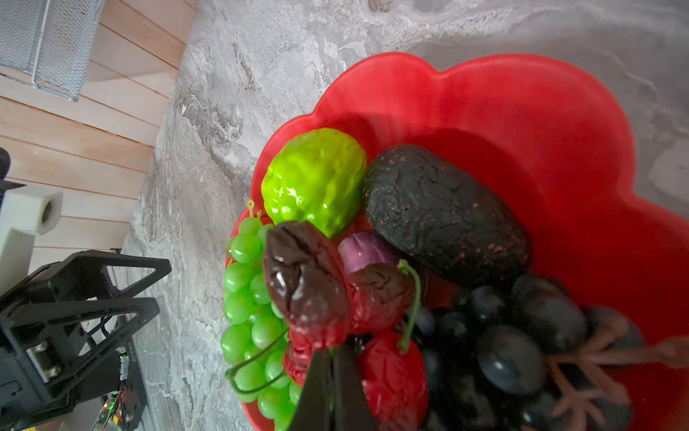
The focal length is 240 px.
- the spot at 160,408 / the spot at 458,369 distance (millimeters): 448
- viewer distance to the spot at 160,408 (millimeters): 352
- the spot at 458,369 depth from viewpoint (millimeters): 93
